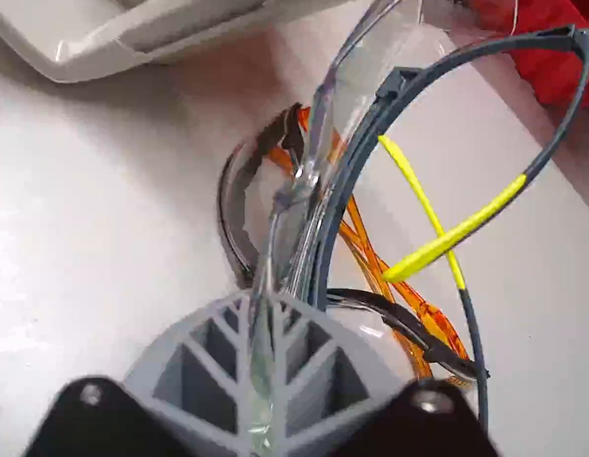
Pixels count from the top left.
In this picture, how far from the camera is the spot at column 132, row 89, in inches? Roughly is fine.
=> 8
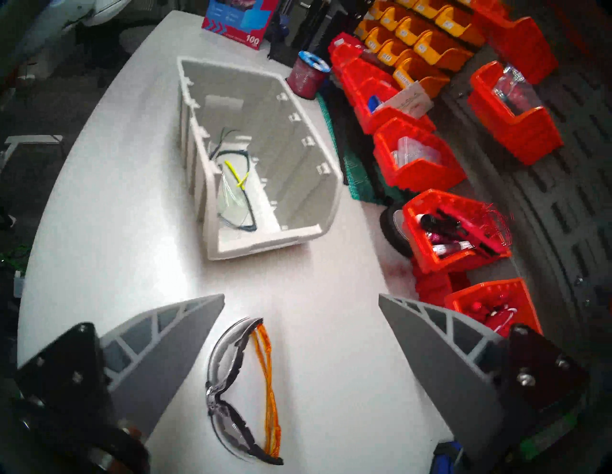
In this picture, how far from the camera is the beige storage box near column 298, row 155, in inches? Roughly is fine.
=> 12
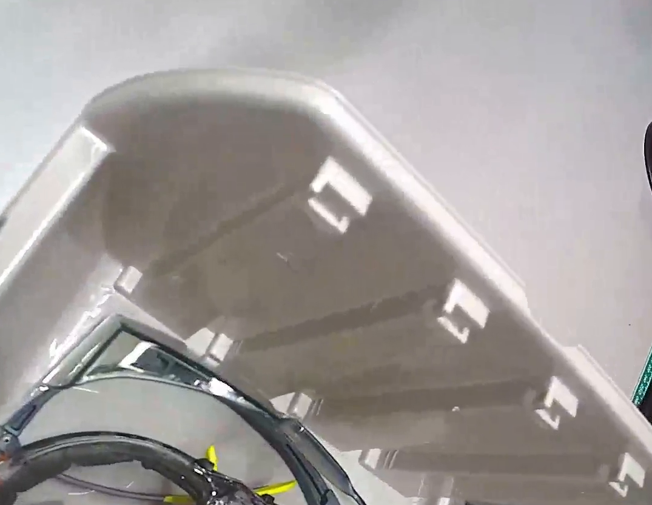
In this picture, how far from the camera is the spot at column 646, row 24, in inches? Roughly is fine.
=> 21
